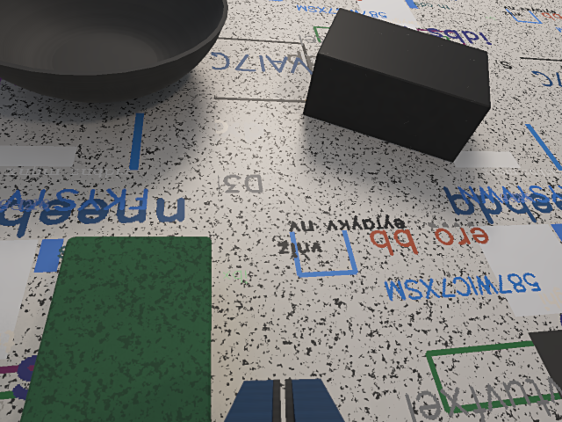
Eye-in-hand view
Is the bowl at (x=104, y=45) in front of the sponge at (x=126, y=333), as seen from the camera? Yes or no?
No

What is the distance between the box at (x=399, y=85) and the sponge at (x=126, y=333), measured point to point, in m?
0.206 m

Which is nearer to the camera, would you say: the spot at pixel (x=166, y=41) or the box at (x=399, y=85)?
The box at (x=399, y=85)

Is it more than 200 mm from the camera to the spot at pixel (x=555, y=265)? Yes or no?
Yes

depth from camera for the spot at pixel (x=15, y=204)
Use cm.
20.7 cm

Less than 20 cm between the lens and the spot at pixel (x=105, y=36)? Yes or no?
No

